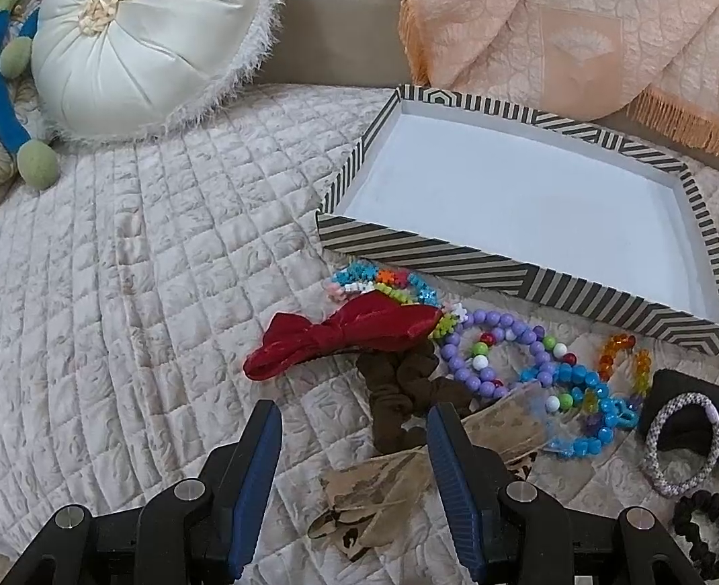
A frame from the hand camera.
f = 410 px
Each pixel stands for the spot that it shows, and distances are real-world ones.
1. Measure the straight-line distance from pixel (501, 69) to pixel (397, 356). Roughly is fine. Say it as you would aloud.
forty centimetres
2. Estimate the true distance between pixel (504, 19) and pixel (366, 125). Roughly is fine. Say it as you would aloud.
twenty-one centimetres
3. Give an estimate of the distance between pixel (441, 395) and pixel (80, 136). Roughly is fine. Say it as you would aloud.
fifty-three centimetres
